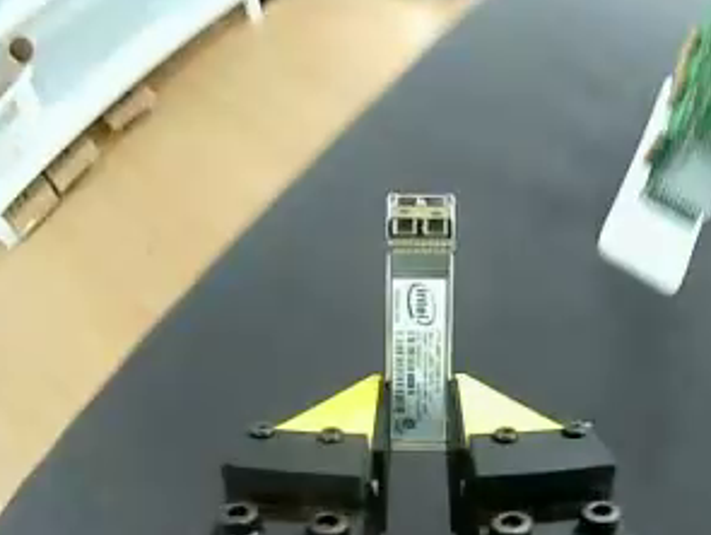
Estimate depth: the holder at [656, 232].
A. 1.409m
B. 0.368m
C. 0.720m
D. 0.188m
B. 0.368m
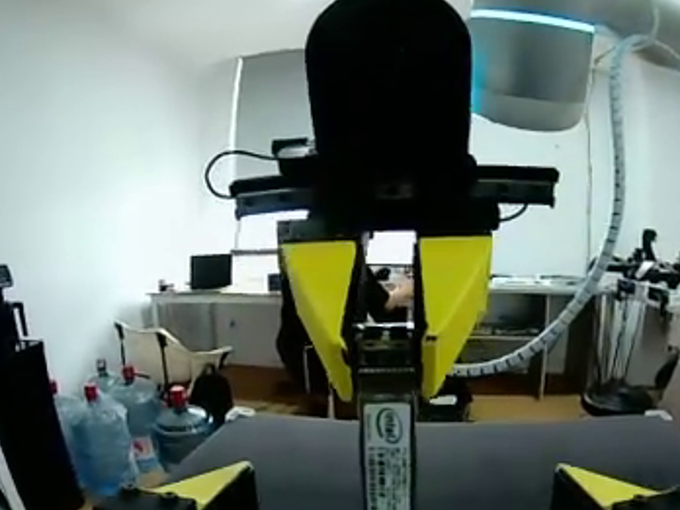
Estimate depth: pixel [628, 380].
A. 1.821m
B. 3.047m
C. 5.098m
A. 1.821m
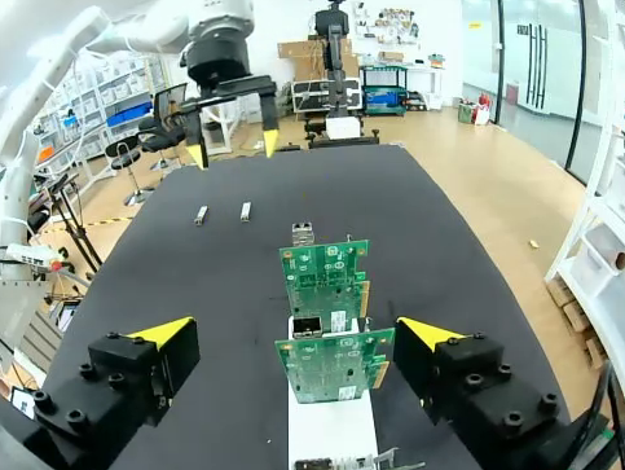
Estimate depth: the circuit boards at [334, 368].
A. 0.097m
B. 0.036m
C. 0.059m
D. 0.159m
D. 0.159m
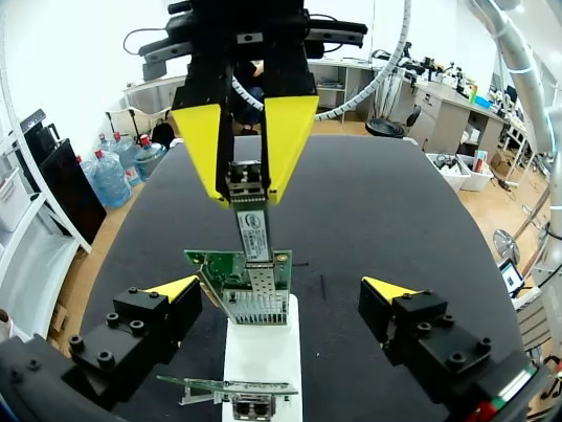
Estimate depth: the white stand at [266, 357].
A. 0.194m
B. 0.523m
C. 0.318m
A. 0.194m
